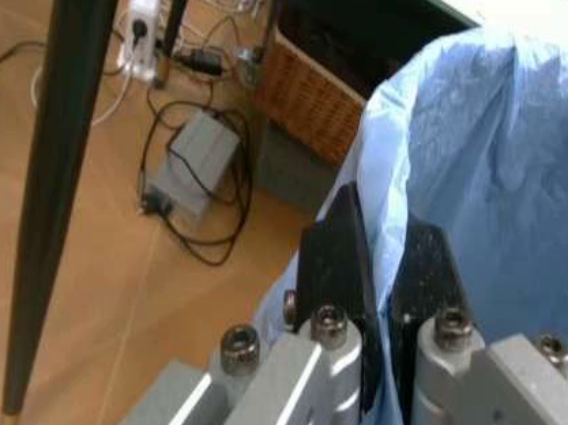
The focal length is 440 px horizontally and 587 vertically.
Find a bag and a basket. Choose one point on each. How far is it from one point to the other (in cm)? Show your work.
Bag: at (552, 195), depth ~ 20.7 cm
Basket: at (304, 102), depth ~ 109.5 cm
Gap in the image plane ~ 26.2 cm
Depth gap = 109.5 - 20.7 = 88.8 cm
Distance = sqrt(gap in the image plane**2 + depth gap**2) = sqrt(26.2**2 + 88.8**2) = 92.6 cm
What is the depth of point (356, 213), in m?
0.118
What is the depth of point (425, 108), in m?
0.158
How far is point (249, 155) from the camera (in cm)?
122.7
